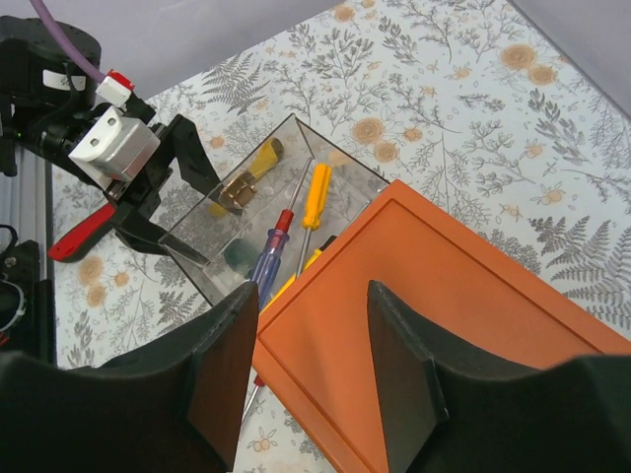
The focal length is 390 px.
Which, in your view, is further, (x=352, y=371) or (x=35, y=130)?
(x=35, y=130)

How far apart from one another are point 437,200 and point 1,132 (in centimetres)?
40.2

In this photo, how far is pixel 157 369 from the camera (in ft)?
0.213

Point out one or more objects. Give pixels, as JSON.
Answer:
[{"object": "orange box", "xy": [463, 335]}, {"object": "clear box", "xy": [258, 197]}]

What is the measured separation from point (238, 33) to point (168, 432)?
658 millimetres

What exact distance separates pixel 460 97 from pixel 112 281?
0.488m

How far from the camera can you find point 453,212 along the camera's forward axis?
410mm

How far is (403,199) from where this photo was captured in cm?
26.7

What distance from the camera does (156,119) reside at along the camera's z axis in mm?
586

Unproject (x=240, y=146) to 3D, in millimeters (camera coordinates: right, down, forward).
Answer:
(-102, -127, 522)

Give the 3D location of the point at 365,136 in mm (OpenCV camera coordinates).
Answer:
(61, -128, 476)

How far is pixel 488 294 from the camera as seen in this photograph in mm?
232

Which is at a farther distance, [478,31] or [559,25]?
[478,31]

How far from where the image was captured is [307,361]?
24.4 centimetres

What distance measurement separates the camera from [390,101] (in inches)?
19.17

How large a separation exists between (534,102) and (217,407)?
0.481 m

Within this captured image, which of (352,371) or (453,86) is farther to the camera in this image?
(453,86)

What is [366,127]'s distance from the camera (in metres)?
0.481
